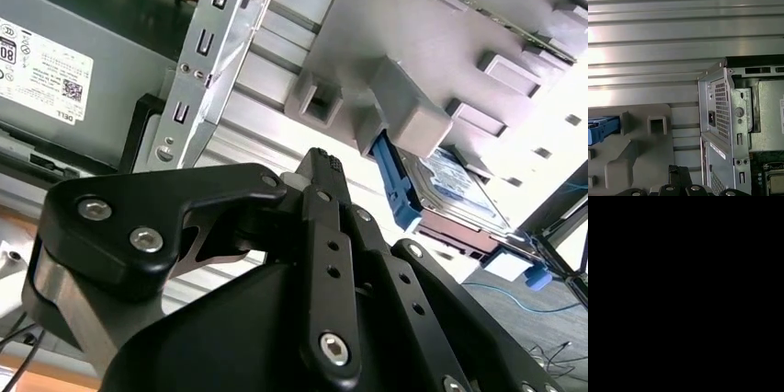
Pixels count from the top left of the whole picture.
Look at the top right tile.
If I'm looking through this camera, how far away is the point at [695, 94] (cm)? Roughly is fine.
It's 38 cm away.

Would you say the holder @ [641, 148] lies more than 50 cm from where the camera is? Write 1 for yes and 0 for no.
0

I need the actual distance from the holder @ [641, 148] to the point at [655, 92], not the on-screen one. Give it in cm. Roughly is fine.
10 cm

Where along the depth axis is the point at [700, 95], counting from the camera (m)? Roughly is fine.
0.37 m from the camera.

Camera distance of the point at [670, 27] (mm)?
It's 374 mm away.

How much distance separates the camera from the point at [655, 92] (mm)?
About 369 mm.

